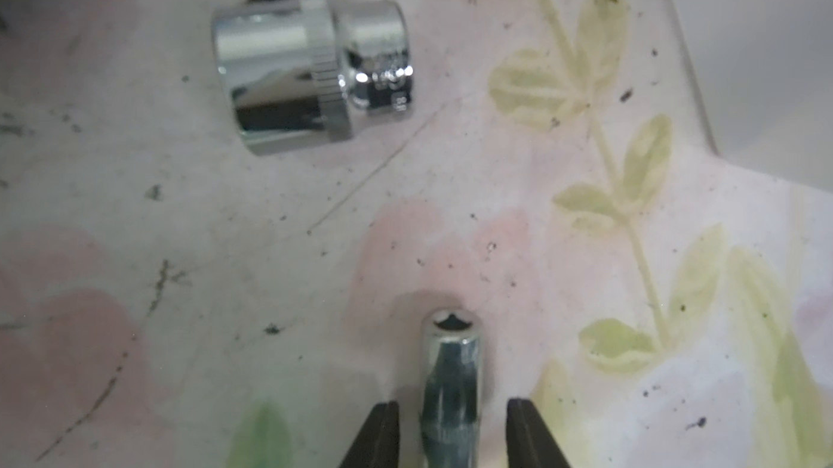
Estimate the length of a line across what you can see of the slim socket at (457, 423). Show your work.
Real size ~ 1.4 cm
Edge pixels: (419, 422), (480, 424)
Size in pixels = sqrt((480 - 419)**2 + (424 - 422)**2) = 61 px
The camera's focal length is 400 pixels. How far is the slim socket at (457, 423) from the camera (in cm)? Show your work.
Depth = focal length * real size / size in pixels = 400 * 1.4 / 61 = 9.2 cm
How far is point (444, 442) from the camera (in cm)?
9.3
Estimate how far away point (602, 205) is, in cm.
10.7
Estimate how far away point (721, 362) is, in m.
0.127
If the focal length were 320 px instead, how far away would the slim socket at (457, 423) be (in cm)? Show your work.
Depth = focal length * real size / size in pixels = 320 * 1.4 / 61 = 7.3 cm
